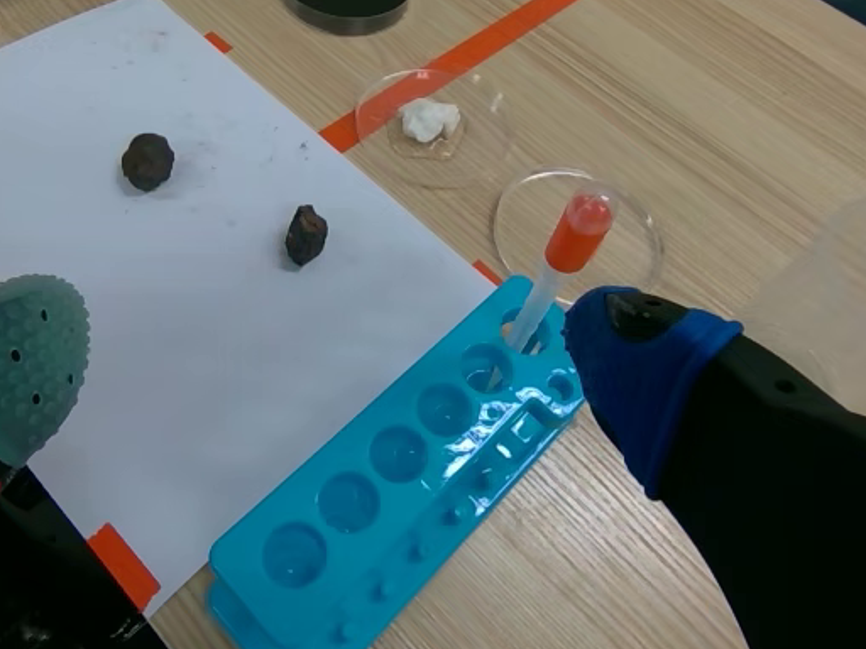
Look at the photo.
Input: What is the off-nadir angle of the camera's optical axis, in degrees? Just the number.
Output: 29
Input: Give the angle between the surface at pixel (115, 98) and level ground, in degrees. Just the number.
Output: 0
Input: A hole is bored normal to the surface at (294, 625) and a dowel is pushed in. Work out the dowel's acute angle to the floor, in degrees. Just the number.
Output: 83
